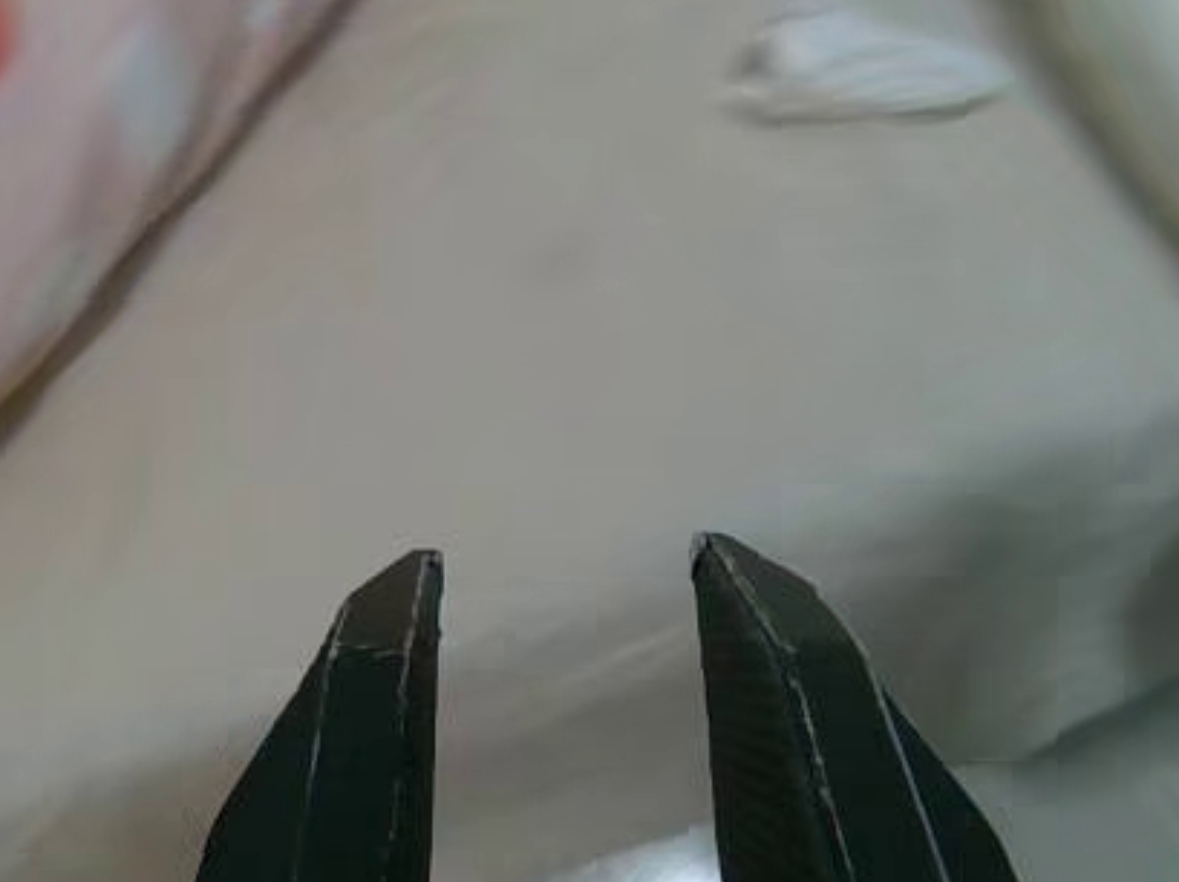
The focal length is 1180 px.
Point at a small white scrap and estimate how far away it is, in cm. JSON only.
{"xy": [825, 61], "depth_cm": 43.5}
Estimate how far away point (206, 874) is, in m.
0.073
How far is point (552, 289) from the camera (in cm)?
41.6
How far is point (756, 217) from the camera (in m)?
0.418
